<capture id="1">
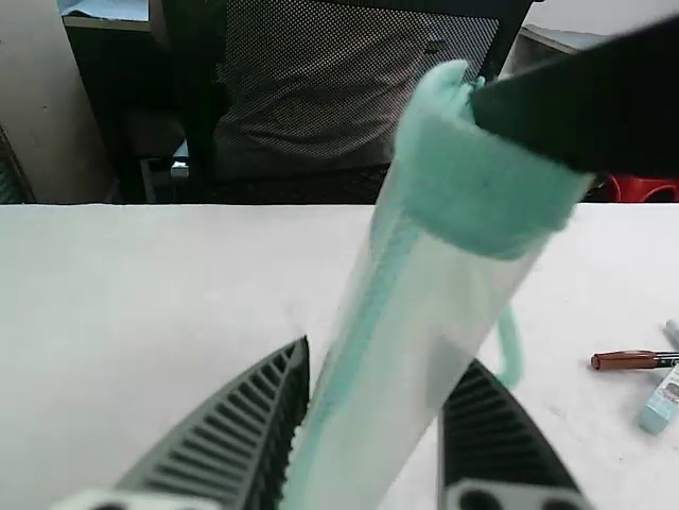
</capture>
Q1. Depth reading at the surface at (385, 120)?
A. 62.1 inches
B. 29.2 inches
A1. B

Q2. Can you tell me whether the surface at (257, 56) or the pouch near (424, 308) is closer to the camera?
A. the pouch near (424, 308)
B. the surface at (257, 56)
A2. A

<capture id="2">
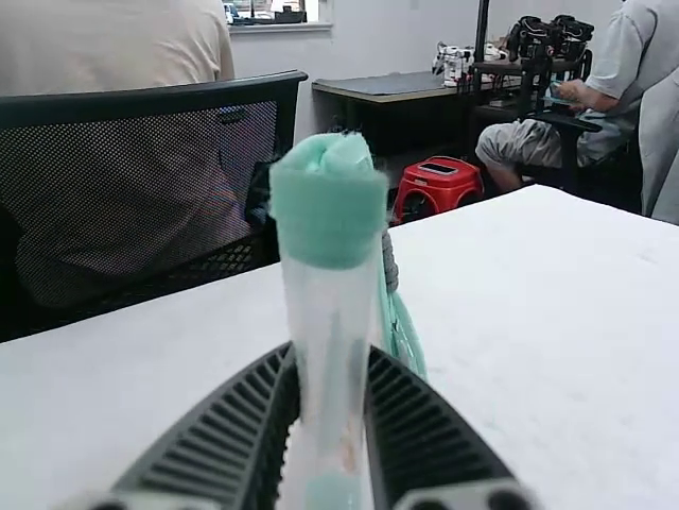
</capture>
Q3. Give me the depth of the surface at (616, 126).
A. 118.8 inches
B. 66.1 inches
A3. B

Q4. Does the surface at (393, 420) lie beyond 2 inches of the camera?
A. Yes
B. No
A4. A

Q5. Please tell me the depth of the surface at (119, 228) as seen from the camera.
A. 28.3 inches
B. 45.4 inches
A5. A

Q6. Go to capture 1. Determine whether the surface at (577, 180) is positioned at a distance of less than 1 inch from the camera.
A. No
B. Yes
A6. A

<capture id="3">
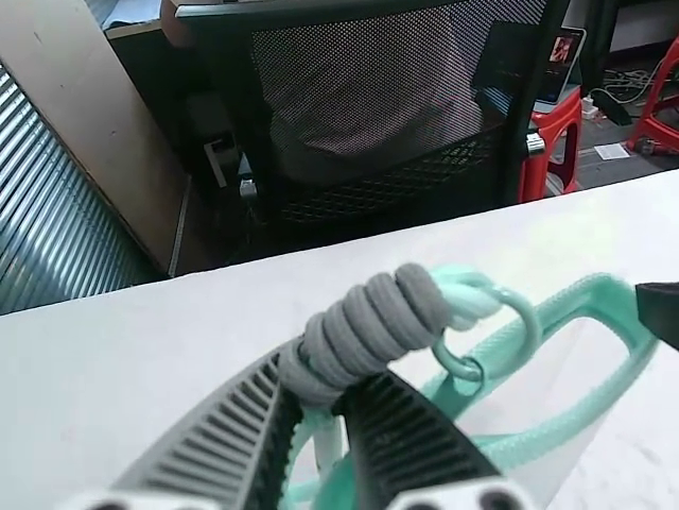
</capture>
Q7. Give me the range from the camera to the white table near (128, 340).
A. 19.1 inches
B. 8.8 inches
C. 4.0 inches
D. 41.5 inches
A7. A

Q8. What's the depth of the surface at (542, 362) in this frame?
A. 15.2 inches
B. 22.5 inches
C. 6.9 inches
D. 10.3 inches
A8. A

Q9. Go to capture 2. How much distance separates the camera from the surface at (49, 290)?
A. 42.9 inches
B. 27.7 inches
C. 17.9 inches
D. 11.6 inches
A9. B

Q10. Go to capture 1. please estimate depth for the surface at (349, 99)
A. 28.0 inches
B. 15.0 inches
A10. A

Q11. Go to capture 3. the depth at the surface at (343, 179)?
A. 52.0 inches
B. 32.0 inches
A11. B

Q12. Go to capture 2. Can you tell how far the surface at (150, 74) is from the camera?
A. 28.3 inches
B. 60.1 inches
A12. A

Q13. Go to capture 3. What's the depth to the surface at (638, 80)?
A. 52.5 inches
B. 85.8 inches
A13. B

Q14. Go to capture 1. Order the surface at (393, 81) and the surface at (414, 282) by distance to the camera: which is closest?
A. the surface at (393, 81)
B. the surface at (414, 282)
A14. B

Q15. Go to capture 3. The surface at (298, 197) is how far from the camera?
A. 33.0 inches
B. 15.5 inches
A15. A

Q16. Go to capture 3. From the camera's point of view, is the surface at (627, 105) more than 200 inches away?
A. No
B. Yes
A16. A

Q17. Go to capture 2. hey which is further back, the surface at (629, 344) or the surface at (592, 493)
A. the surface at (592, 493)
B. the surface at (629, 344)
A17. B

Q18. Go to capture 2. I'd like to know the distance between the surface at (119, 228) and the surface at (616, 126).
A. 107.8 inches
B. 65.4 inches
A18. B

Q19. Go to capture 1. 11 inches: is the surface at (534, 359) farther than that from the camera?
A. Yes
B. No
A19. A

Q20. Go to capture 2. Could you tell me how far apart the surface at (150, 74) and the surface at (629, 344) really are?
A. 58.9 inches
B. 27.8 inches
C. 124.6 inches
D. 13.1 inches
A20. B

